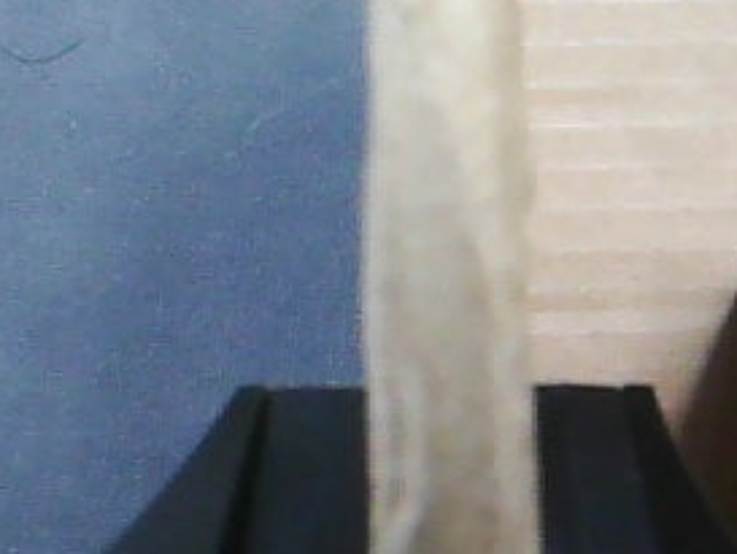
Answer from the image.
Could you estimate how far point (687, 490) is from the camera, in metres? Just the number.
0.093
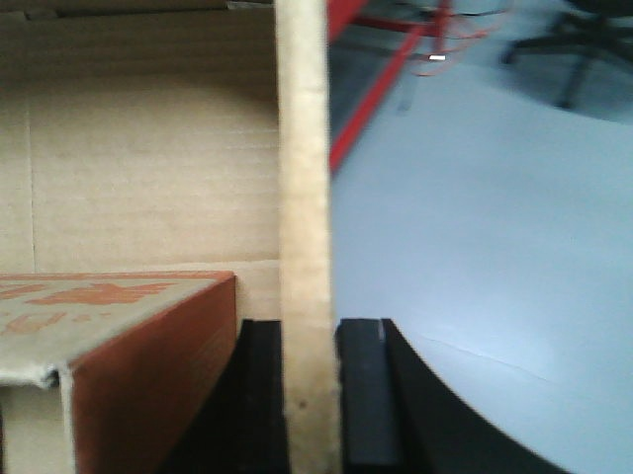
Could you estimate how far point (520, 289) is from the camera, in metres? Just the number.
1.118
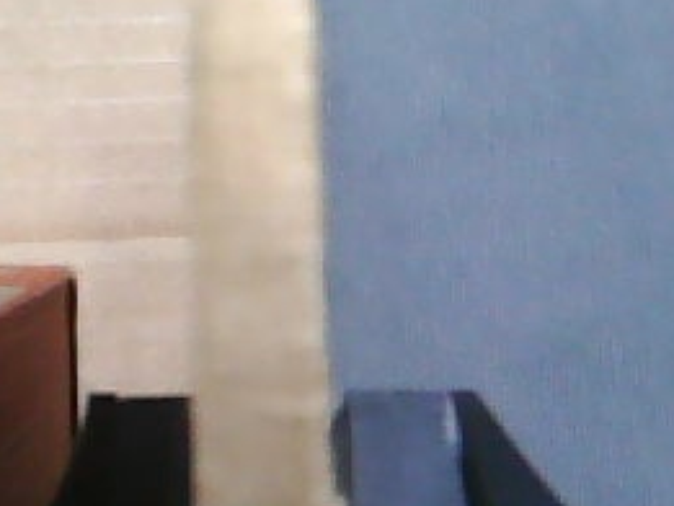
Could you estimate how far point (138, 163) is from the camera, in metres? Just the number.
0.263
